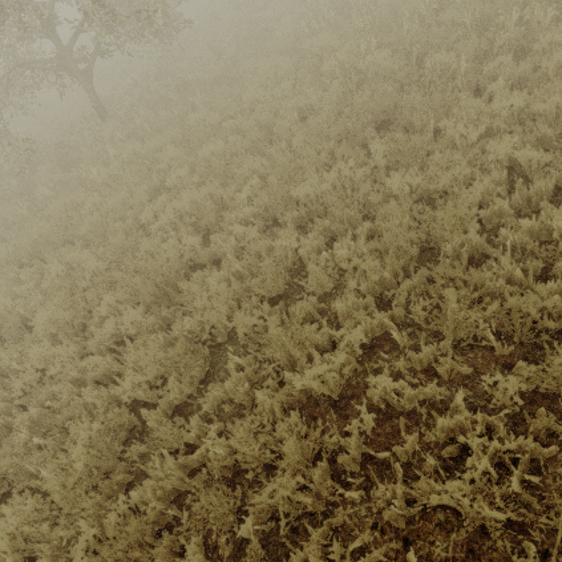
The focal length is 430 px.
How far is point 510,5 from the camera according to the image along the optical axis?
287 inches

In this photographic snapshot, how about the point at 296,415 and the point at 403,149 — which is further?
the point at 403,149

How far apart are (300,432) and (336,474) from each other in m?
0.51

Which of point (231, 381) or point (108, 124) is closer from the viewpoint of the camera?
point (231, 381)

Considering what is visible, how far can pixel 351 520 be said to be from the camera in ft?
12.0

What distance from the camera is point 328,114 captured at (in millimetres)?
7413

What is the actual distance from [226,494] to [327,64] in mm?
8434

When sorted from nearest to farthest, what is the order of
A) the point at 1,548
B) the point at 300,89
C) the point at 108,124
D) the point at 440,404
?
the point at 440,404 < the point at 1,548 < the point at 300,89 < the point at 108,124

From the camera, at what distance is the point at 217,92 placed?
10850mm

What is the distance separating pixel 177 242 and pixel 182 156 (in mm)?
2699

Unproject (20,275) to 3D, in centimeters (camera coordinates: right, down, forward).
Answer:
(-480, -10, 826)

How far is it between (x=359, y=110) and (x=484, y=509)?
6.51 metres

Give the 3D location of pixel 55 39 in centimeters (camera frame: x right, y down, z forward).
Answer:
(-570, -617, 1119)

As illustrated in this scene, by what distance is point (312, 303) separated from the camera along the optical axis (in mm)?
5296

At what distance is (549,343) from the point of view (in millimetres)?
3954

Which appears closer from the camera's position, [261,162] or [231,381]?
[231,381]

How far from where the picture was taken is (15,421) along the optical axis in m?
5.80

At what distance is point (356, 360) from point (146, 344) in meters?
2.91

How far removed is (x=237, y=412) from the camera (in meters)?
4.88

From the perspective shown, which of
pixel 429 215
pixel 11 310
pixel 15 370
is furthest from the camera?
pixel 11 310

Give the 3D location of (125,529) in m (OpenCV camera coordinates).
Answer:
(-1.35, 2.18, 3.86)

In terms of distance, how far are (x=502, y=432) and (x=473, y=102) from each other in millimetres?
4974

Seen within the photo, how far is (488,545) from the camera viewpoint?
3.17 metres
